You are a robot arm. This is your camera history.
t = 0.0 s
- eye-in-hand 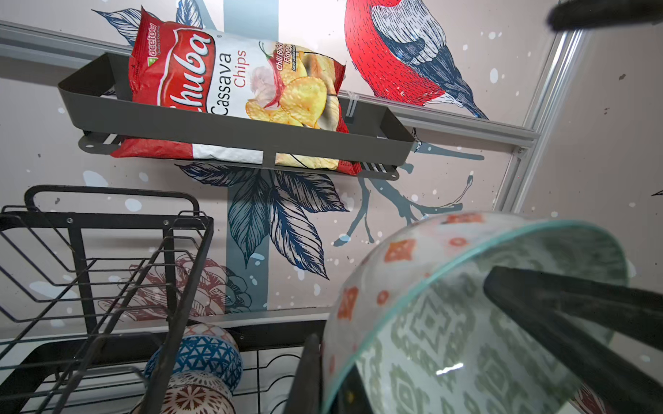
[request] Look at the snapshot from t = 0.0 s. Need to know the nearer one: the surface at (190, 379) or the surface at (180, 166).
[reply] The surface at (190, 379).
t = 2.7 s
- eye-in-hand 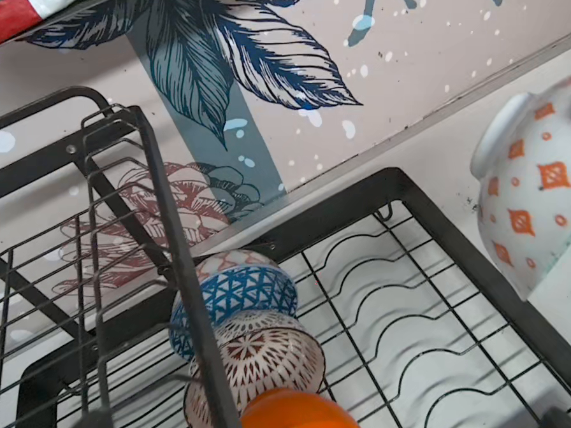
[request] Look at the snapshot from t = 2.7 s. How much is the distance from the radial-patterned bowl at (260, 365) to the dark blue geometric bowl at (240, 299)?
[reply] About 6 cm.
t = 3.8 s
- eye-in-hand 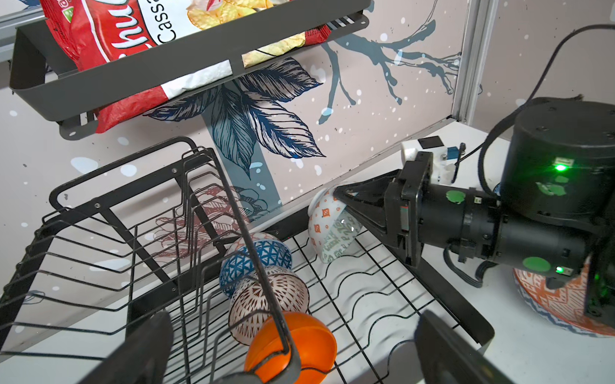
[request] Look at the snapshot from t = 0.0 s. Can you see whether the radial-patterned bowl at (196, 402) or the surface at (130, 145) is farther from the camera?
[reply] The radial-patterned bowl at (196, 402).
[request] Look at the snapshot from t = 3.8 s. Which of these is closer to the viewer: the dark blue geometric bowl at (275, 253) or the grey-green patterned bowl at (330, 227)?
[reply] The grey-green patterned bowl.
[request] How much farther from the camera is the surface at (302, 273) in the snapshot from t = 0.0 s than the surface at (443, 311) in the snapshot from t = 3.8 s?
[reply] 21 cm.
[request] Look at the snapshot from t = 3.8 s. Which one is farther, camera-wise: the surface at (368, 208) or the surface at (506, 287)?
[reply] The surface at (506, 287).
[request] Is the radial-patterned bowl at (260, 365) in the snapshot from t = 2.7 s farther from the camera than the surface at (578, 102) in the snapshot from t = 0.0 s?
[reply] Nope.
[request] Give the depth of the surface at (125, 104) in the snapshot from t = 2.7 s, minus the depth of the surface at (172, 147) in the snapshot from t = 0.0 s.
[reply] 20 cm.
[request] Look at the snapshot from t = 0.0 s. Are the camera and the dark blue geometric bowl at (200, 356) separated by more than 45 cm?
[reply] Nope.
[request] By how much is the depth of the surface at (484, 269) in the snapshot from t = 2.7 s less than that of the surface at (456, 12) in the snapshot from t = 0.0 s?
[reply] 11 cm.
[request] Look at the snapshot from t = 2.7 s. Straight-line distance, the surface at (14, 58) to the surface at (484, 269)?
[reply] About 46 cm.
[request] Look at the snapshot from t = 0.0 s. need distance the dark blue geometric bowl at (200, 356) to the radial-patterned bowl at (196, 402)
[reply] About 6 cm.
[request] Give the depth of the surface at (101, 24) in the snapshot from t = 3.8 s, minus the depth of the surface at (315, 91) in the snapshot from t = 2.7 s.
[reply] -30 cm.
